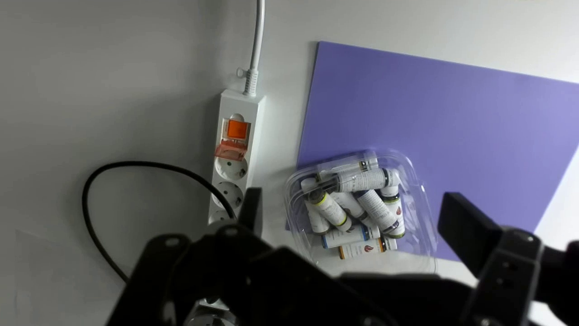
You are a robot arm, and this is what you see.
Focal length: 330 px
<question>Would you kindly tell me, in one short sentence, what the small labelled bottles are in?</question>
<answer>The small bottles are in a clear plastic container.</answer>
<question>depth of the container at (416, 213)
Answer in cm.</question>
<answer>It's about 45.2 cm away.</answer>
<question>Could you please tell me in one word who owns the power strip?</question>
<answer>Unknown</answer>
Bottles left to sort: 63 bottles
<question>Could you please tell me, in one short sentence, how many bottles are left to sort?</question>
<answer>There are 63 bottles left to sort.</answer>
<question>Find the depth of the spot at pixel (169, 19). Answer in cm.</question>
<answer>38.2 cm.</answer>
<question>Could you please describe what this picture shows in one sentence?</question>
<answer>A dark gripper is seen above a light surface with a white power strip, a black cable, a purple sheet and a clear plastic container of small labelled bottles.</answer>
